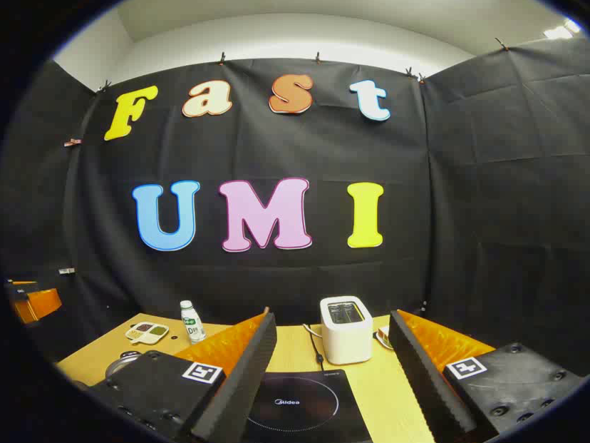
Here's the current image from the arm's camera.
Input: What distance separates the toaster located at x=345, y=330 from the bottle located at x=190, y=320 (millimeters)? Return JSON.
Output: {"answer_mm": 479}
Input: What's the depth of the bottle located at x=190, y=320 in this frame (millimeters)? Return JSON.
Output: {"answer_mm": 617}
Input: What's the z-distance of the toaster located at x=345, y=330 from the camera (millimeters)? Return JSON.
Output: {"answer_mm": 518}
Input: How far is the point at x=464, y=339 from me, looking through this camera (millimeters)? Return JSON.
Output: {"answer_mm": 77}
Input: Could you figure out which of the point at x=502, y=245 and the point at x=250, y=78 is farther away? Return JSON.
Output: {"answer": "point at x=250, y=78"}
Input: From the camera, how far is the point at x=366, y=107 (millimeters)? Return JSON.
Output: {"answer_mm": 1041}
